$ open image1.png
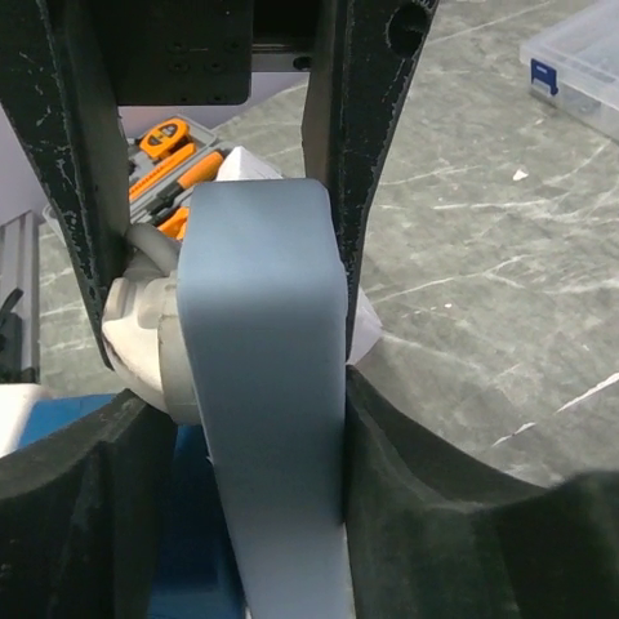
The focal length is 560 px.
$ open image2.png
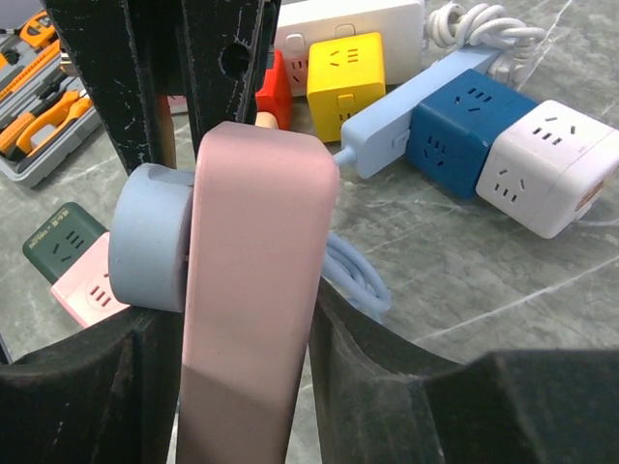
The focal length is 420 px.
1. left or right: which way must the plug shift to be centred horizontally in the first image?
right
